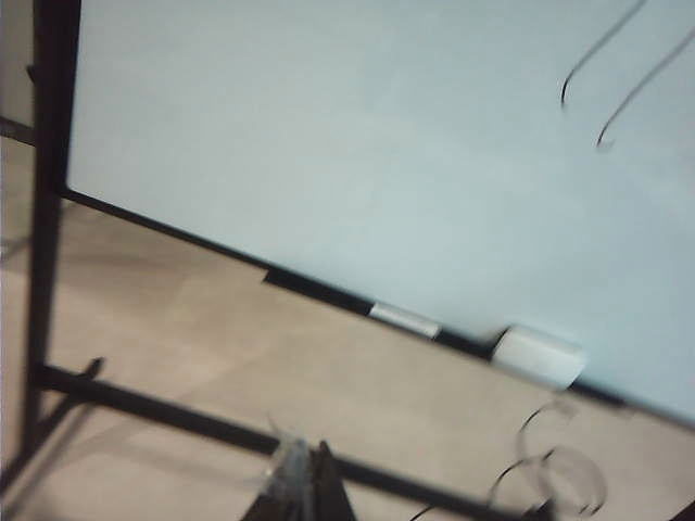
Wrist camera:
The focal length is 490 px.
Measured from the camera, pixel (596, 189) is 62 centimetres away.
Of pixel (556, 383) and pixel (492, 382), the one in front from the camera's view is pixel (556, 383).
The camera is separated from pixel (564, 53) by 55 centimetres.
